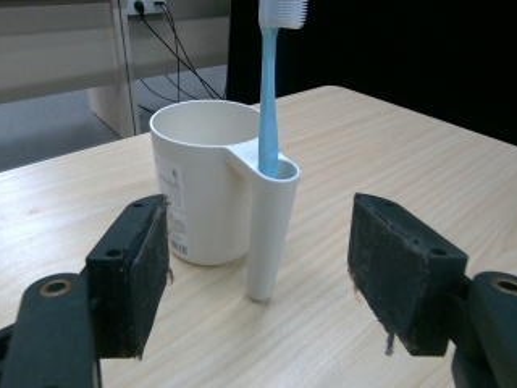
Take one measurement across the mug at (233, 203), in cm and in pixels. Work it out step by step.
True span: about 13.5 cm
Opposite edges: (216, 101), (248, 292)
Span in the image = sqrt((248 - 216)^2 + (292 - 101)^2) = 194 px
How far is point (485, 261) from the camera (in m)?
0.272
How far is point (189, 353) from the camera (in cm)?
19.9
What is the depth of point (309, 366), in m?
0.195
